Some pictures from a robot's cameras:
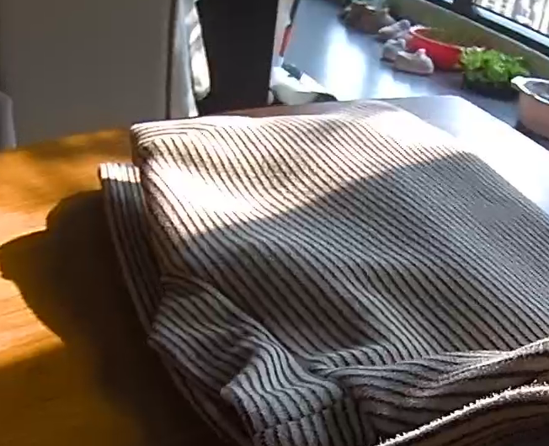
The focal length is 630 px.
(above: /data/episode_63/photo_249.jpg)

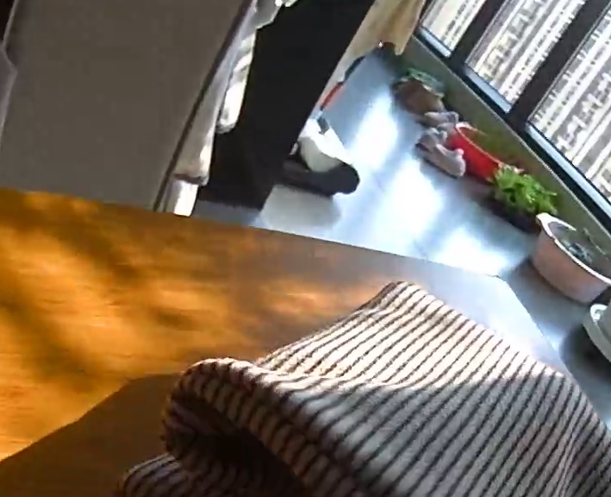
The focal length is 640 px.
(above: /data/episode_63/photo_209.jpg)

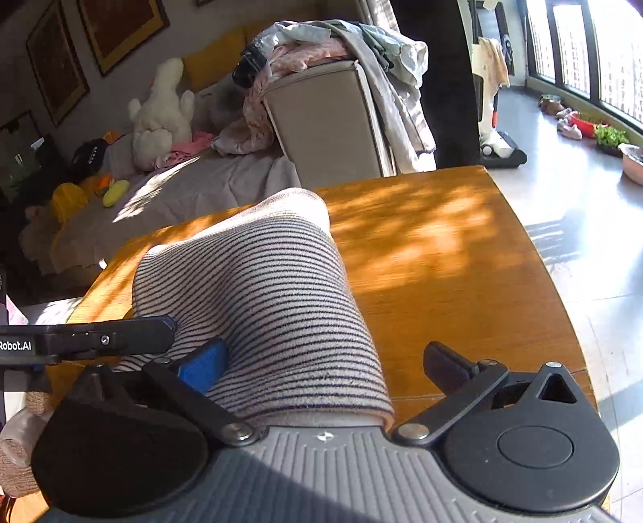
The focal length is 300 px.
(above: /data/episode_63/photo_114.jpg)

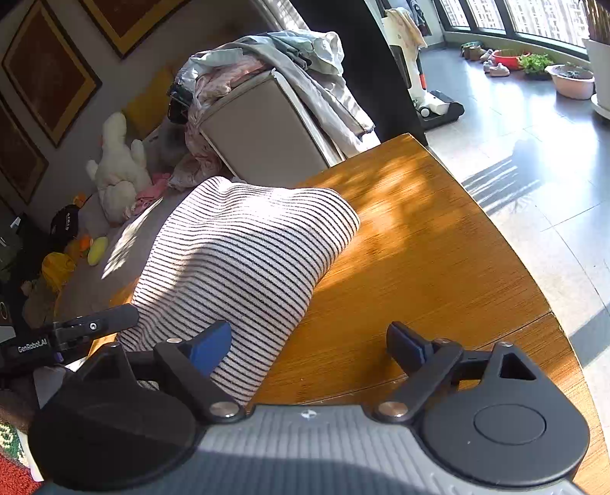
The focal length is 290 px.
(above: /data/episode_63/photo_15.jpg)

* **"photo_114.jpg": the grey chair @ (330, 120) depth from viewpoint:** 637 millimeters
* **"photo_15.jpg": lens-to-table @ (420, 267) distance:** 181 millimeters
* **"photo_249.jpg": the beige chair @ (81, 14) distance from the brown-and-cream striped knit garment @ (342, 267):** 614 millimeters
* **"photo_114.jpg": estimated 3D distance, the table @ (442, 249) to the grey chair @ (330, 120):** 538 millimeters
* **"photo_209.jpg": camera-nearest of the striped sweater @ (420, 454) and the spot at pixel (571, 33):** The striped sweater @ (420, 454)
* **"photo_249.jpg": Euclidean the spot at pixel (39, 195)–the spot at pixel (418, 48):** 2456 millimeters
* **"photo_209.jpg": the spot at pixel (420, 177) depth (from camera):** 2254 millimeters
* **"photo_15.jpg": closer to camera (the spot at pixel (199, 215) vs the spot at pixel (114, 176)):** The spot at pixel (199, 215)
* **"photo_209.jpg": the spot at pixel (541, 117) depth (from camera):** 2798 millimeters
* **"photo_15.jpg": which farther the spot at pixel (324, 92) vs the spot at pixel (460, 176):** The spot at pixel (460, 176)
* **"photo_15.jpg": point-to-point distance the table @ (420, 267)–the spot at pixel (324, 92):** 781 millimeters
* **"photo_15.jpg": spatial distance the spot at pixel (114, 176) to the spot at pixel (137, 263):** 679 millimeters
